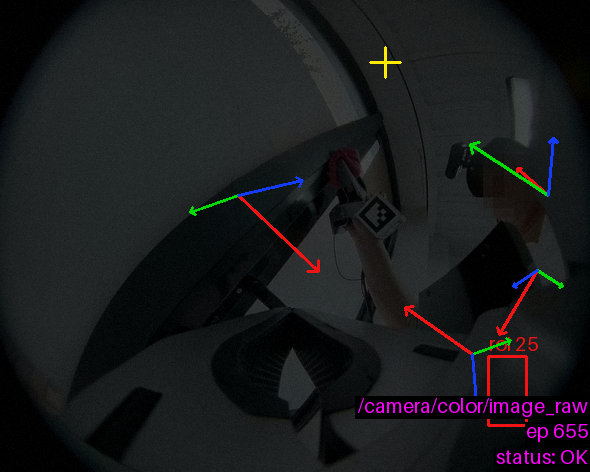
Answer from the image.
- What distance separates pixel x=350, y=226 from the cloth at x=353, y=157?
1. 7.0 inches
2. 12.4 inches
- 1
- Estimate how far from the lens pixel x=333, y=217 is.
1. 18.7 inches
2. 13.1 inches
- 2
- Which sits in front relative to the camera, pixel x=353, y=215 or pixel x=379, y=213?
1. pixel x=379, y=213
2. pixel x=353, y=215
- 1
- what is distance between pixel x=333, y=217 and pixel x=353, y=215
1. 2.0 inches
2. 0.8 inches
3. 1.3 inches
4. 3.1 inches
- 1
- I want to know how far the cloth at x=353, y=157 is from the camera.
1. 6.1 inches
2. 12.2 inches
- 2
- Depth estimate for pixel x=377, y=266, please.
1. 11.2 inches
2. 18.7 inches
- 1
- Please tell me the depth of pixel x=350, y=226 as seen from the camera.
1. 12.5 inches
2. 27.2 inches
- 1
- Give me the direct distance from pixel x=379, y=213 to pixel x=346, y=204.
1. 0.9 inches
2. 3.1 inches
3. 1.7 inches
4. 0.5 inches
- 2
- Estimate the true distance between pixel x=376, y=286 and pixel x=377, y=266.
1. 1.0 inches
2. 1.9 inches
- 2
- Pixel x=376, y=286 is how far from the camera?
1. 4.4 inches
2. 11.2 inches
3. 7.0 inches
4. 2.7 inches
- 2
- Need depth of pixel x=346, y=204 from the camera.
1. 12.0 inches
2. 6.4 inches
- 1
